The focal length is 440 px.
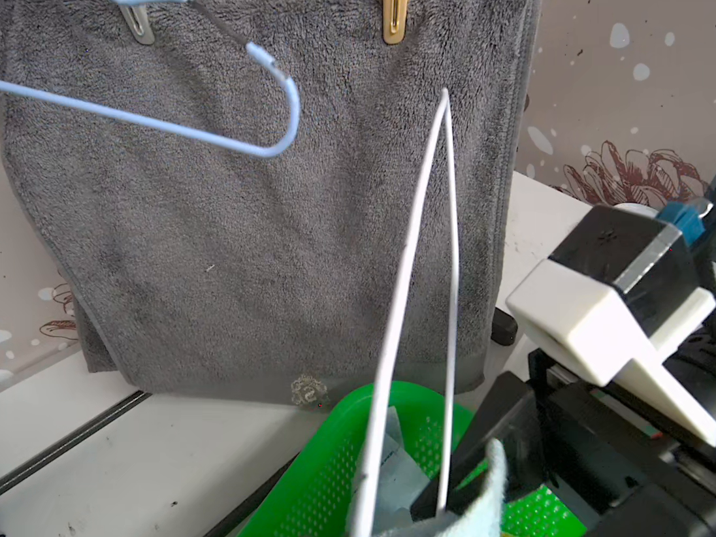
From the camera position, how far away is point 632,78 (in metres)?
0.746

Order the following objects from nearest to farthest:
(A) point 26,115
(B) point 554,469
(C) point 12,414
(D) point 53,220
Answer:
(B) point 554,469, (A) point 26,115, (D) point 53,220, (C) point 12,414

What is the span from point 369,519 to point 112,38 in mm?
311

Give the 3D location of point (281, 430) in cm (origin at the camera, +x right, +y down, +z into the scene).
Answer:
(-8.7, 17.1, 48.0)

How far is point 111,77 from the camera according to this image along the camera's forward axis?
0.954ft

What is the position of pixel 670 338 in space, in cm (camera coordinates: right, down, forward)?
(9.7, 2.1, 14.4)

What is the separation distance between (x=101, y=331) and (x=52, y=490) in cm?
17.9

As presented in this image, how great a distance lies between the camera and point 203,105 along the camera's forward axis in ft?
1.018

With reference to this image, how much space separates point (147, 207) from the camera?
0.347m

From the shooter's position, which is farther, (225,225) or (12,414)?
(12,414)

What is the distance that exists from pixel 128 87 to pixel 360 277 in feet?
0.744

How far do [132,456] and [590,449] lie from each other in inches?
17.59

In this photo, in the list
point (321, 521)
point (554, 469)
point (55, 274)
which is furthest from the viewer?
point (55, 274)

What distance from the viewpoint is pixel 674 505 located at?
0.498ft

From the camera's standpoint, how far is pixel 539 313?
147 millimetres

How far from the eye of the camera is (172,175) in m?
0.334

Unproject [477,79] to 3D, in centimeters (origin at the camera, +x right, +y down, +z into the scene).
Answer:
(7.5, -11.3, 30.1)

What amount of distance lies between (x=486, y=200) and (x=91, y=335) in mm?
407

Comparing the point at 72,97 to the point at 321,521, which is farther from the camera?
the point at 321,521

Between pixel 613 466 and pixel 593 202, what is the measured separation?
2.623 ft

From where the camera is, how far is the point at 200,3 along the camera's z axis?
0.274m

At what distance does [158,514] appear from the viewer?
40.8 cm
